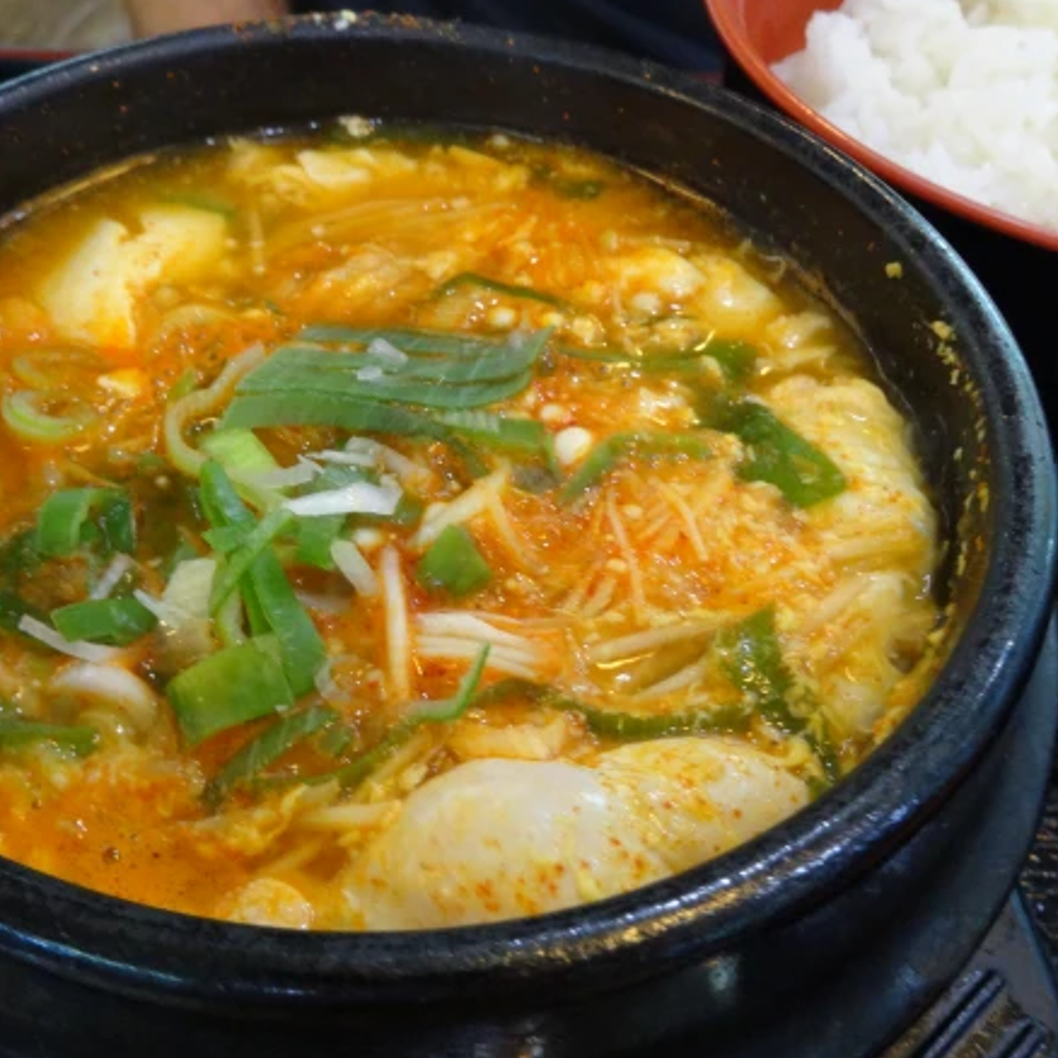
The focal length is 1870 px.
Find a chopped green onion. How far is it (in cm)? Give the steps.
Location: (387, 419)
Edges: (230, 404), (549, 436)
Size in the image = sqrt((549 - 230)^2 + (436 - 404)^2) = 321 px
Actual size ≈ 4.5 cm
Depth = focal length * actual size / size in the image = 1870 * 4.5 / 321 = 26.2 cm
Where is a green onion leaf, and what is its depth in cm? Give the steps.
Location: (266, 588)
Edges: (206, 462), (312, 687)
Size in the image = sqrt((312 - 206)^2 + (687 - 462)^2) = 249 px
Actual size ≈ 3.1 cm
Depth = focal length * actual size / size in the image = 1870 * 3.1 / 249 = 23.3 cm
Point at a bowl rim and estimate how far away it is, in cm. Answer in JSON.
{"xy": [433, 952], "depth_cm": 17.9}
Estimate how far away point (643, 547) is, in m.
0.249
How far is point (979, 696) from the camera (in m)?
0.199
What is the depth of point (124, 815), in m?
0.222
